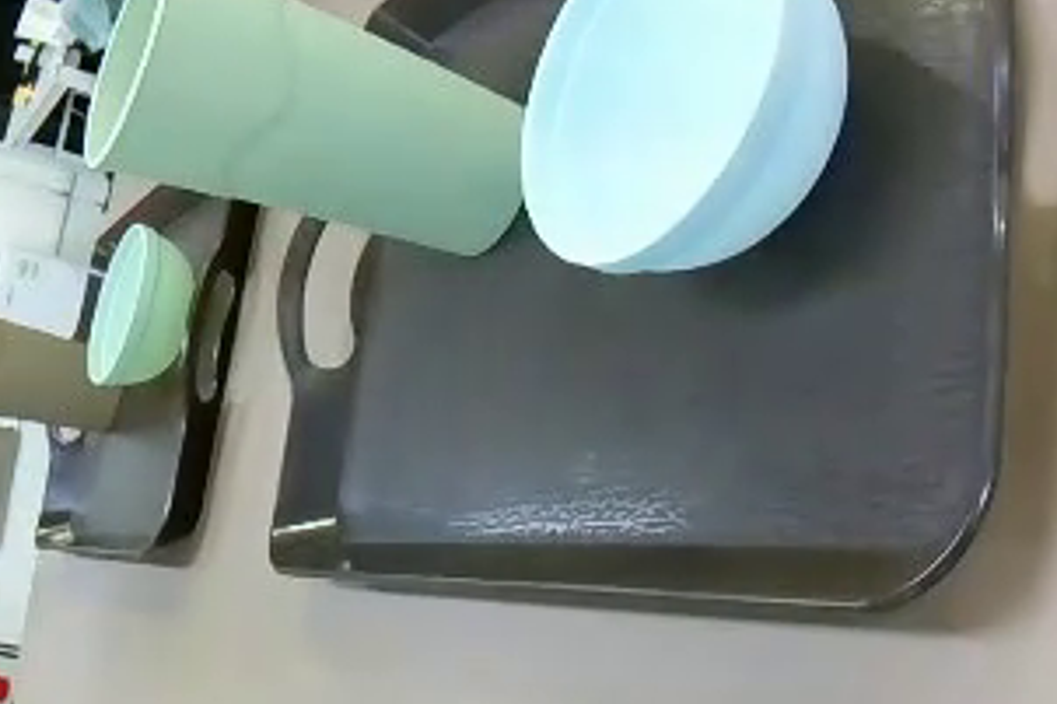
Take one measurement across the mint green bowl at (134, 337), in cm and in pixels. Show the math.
True span ≈ 9.8 cm
Edges: (126, 383), (162, 237)
Span in pixels = √((162 - 126)² + (383 - 237)²) = 150 px
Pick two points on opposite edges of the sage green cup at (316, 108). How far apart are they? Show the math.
True span ≈ 7.1 cm
Edges: (292, 208), (338, 21)
Span in pixels = √((338 - 292)² + (208 - 21)²) = 193 px
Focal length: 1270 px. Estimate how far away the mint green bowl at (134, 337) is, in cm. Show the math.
Distance from the camera = focal length × true span / span in pixels = 1270 × 9.8 / 150 = 83.0 cm
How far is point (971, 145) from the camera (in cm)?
28.8
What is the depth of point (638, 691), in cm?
37.2
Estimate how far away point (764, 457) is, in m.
0.337
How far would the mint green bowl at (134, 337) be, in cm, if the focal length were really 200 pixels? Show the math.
Distance from the camera = focal length × true span / span in pixels = 200 × 9.8 / 150 = 13.1 cm
